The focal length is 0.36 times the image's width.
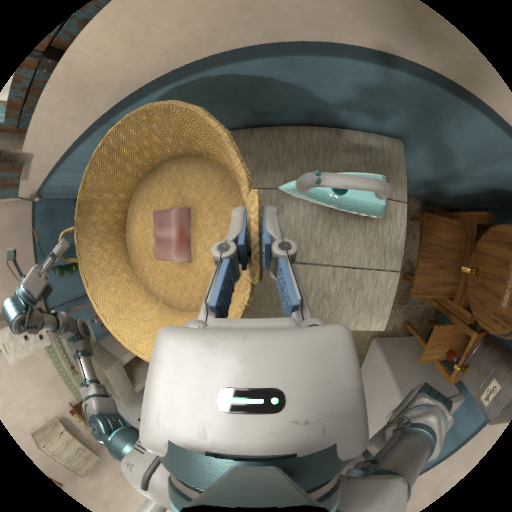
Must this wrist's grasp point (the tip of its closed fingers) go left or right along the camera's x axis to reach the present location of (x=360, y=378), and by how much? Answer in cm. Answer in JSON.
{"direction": "right", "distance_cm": 3.3}

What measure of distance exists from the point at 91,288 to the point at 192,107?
1.385ft

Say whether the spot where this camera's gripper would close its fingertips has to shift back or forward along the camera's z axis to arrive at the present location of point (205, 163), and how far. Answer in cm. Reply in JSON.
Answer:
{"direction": "forward", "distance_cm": 17.5}

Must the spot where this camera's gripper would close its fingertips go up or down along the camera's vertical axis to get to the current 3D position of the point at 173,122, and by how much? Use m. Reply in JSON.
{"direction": "up", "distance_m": 0.191}

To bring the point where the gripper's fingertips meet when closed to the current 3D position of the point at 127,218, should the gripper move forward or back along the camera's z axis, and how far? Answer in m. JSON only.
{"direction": "forward", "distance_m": 0.254}

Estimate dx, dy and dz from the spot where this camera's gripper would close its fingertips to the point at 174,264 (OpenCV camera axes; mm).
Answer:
(-173, 37, 230)

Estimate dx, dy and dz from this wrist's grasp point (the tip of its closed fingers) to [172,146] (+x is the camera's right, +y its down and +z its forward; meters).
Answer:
(-0.165, -0.197, 0.156)

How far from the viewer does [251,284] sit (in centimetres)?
17.6

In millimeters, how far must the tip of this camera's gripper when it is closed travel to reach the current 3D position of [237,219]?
18

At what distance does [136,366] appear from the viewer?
1.776m

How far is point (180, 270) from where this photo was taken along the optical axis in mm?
363

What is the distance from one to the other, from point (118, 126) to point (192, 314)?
40.6cm

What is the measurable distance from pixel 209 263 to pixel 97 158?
1.102 feet

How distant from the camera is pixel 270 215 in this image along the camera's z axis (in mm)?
125

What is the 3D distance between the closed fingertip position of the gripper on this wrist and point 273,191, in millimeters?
380

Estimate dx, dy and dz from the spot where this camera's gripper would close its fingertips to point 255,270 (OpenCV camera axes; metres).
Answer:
(0.000, 0.029, -0.007)

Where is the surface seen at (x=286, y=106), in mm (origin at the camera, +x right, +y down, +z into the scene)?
(74, -364, 338)

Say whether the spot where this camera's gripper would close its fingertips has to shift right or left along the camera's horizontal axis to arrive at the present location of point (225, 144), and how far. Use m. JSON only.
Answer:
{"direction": "left", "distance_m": 0.030}

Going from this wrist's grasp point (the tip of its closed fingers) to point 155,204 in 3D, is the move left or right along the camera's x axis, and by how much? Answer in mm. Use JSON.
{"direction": "left", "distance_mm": 224}

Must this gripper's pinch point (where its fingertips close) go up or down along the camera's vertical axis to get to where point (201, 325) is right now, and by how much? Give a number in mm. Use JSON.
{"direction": "down", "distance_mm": 48}
